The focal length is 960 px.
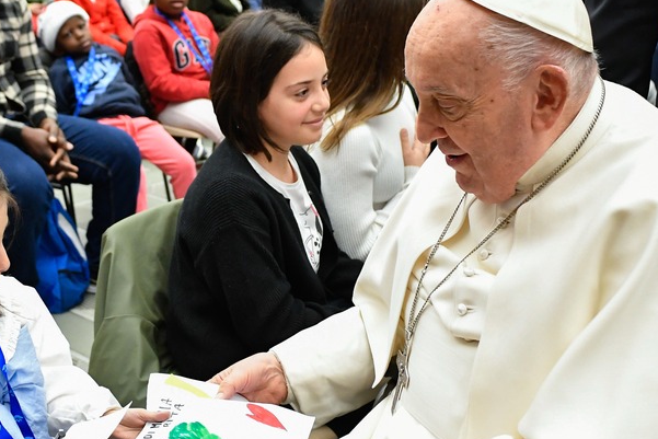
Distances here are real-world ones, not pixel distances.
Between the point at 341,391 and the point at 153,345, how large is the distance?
532 mm

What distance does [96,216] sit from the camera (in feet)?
15.3

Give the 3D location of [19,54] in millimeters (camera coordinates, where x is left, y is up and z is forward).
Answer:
(1396, 744, 4318)

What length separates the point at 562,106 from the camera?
5.20ft

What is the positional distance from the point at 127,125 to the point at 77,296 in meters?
1.14

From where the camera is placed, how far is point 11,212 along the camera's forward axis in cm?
339

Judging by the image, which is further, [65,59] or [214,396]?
[65,59]

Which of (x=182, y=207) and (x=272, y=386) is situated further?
(x=182, y=207)

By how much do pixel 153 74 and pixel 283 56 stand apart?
308 cm

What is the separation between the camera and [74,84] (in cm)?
513

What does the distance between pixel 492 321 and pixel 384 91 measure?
1539 millimetres

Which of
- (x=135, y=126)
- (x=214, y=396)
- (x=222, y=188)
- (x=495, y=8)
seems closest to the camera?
(x=495, y=8)

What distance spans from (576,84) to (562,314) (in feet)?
1.26

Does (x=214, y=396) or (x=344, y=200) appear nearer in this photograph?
(x=214, y=396)

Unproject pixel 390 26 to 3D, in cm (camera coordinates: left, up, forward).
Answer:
(-19, 60, 299)

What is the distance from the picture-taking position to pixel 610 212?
155 centimetres

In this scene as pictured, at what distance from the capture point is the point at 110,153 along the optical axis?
179 inches

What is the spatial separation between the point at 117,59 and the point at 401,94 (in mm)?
2758

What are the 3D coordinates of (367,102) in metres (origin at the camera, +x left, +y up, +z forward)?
(-0.12, 0.37, 3.00)

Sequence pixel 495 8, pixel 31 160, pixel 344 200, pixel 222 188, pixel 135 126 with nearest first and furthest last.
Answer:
pixel 495 8, pixel 222 188, pixel 344 200, pixel 31 160, pixel 135 126

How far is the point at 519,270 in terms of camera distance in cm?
160

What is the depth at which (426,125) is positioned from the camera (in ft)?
5.27

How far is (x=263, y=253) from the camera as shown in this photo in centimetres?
226
